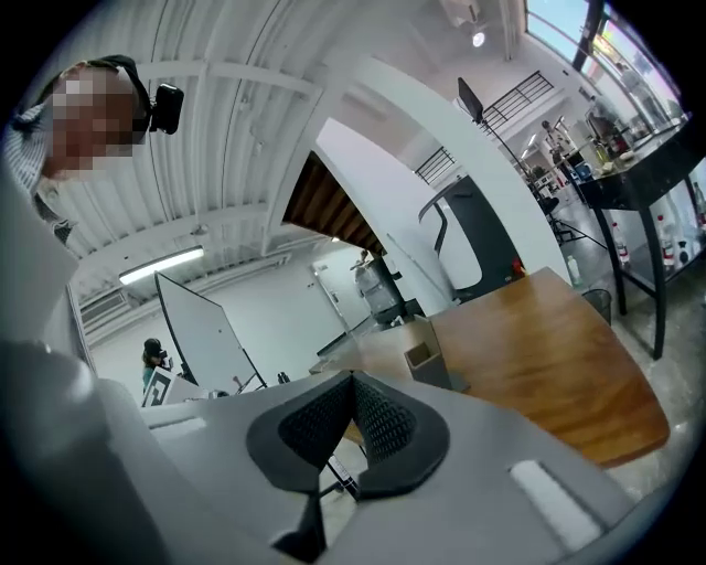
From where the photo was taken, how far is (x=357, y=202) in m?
1.441

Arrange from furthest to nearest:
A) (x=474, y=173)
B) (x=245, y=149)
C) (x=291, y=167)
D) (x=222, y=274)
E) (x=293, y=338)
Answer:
(x=293, y=338), (x=222, y=274), (x=291, y=167), (x=245, y=149), (x=474, y=173)

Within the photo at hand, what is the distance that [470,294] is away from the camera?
1.273m

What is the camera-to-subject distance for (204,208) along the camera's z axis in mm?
1581

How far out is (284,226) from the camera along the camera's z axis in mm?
2593

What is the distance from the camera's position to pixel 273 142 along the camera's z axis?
140.5 cm

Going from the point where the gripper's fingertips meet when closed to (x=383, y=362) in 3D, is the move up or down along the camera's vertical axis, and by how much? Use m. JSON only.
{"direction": "down", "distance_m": 0.238}

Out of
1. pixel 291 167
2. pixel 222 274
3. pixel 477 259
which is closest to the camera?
pixel 477 259

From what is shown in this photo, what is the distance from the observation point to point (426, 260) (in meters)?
1.540

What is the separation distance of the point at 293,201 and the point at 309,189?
0.356 m

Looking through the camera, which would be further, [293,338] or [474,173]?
[293,338]

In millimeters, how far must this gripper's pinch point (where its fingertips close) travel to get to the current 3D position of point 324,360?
3410

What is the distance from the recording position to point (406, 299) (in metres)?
2.256

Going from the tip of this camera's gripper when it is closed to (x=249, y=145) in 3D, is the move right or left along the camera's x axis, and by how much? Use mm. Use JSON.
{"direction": "left", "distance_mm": 1073}

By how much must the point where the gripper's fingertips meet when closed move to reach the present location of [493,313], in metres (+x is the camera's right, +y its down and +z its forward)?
(0.420, 0.033, 0.298)

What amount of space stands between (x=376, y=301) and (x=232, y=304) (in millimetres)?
2798

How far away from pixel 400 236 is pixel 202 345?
177.4cm

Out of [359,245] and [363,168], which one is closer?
[363,168]

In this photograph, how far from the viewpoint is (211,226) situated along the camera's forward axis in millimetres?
1767

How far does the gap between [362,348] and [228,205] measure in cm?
242.3

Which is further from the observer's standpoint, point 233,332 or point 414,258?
point 233,332

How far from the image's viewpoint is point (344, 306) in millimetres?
4153

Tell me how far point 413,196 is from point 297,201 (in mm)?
1752

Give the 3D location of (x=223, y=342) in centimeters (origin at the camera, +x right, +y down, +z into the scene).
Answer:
(-115.0, 51.3, 121.5)

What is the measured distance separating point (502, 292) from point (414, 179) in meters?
3.328

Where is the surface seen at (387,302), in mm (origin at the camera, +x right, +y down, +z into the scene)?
(547, 293, 2623)

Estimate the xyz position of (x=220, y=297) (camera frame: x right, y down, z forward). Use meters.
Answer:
(-2.647, 0.253, 2.797)
